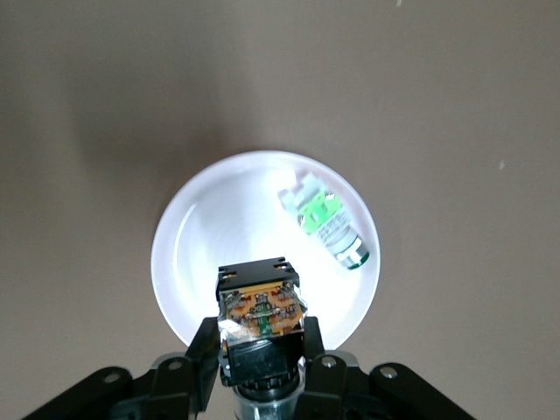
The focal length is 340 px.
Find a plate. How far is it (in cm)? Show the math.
Pixel: (226, 218)
Opposite edges: (152, 246), (379, 251)
Size in the image = √((379 - 152)² + (251 - 246)²) = 227 px
True size ≈ 18.1 cm
Distance from the camera = focal length · true size / size in the image = 340 · 18.1 / 227 = 27.1 cm
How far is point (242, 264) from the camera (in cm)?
15.9
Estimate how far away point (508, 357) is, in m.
0.329
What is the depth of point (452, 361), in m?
0.323
